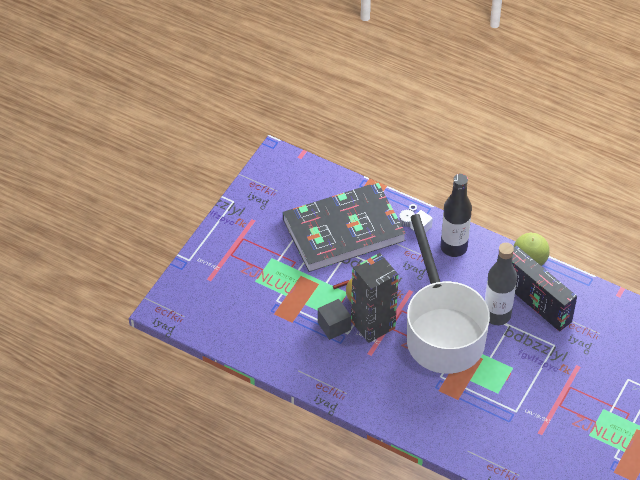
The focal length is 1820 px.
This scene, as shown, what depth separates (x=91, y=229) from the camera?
4870mm

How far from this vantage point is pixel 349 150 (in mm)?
5039

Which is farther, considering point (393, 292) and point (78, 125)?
point (78, 125)

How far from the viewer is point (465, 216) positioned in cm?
384.5

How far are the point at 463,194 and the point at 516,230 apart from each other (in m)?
1.089

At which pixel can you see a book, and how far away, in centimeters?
(343, 226), 396.8 centimeters

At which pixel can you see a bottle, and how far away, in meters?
(456, 219), 3.847 meters

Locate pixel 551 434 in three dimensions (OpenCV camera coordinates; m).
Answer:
(0.469, 0.394, 3.681)

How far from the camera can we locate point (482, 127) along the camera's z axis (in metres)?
5.090

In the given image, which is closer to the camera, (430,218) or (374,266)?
(374,266)

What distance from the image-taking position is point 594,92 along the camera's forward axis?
5170 millimetres

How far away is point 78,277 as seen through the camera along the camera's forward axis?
4773 mm

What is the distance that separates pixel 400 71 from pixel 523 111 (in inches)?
14.78

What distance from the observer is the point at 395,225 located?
396.9 cm

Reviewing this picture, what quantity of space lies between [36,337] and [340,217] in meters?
1.068

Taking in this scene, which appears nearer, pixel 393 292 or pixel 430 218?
pixel 393 292

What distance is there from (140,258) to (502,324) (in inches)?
51.28

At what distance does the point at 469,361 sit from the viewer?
3755 mm

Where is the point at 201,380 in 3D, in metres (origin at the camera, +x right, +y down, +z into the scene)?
(-0.299, 0.354, 4.579)
